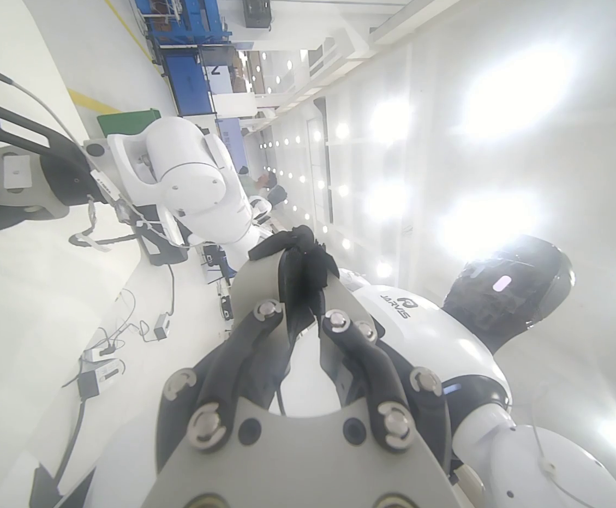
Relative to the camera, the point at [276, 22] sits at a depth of 4.77 m.
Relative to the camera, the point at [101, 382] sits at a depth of 1.34 m.
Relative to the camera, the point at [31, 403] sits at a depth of 0.31 m.
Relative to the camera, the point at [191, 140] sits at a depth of 0.30 m.
